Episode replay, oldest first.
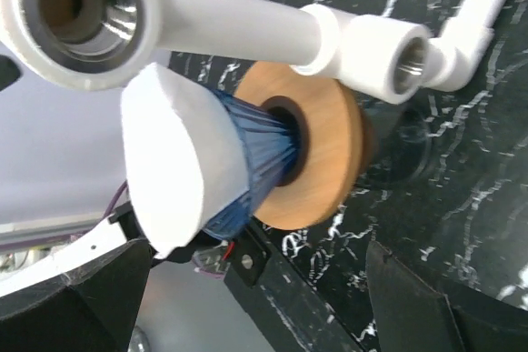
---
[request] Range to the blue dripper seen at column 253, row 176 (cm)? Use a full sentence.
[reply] The range from the camera to the blue dripper seen at column 253, row 176 is 21 centimeters.
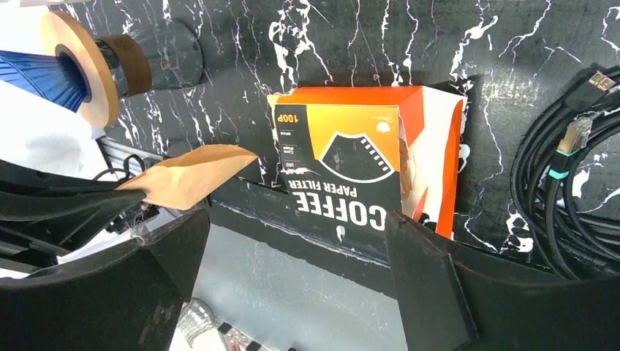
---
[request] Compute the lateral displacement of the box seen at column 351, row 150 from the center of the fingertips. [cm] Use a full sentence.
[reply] The horizontal offset in the image from the tool tip to the box seen at column 351, row 150 is 5 centimeters to the right.
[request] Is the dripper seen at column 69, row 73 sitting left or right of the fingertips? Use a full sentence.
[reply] With the gripper as reference, the dripper seen at column 69, row 73 sits to the left.
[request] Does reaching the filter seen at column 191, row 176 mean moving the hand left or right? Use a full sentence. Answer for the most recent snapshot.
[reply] The side of the gripper that the filter seen at column 191, row 176 is on is the left.
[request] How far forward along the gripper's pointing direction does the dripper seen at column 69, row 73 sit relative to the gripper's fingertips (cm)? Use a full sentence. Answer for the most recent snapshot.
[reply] Counting only the direction the gripper points, the dripper seen at column 69, row 73 is ahead of the jaw tips by 20 centimeters.
